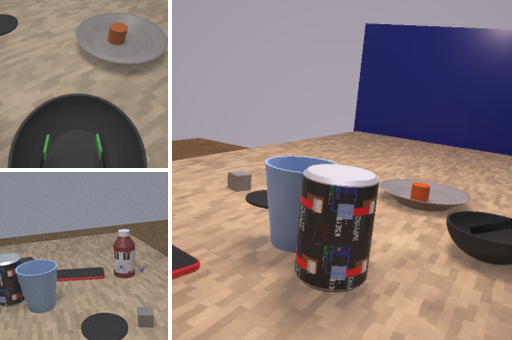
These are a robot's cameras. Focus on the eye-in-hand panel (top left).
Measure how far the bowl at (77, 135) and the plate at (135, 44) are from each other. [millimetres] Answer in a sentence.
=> The estimated distance from the plate at (135, 44) to the bowl at (77, 135) is 204 mm.
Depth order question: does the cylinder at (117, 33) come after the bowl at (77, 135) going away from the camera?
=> yep
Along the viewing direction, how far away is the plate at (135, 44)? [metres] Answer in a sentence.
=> The estimated depth of the plate at (135, 44) from the camera is 0.294 m.
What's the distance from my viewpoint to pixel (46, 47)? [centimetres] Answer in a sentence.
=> Pixel (46, 47) lies at roughly 28.9 cm from the camera.
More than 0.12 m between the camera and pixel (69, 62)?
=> yep
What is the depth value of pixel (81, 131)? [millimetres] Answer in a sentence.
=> Pixel (81, 131) sits 182 mm from the camera.
